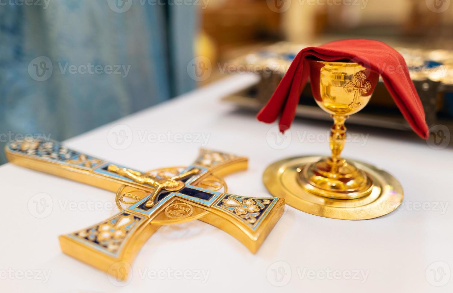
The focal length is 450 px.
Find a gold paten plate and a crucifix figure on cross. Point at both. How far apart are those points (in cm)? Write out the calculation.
Gold paten plate: pixel (326, 206), depth ≈ 48.7 cm
Crucifix figure on cross: pixel (150, 202), depth ≈ 45.5 cm
Gap in the image plane ≈ 18.6 cm
Depth gap = 48.7 - 45.5 = 3.2 cm
Straight-line distance = √(gap in the image plane² + depth gap²) = √(18.6² + 3.2²) = 18.9 cm
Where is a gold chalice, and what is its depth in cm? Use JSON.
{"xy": [336, 171], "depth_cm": 52.1}
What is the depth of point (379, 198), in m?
0.500
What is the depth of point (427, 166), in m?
0.594
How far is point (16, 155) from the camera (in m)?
0.553
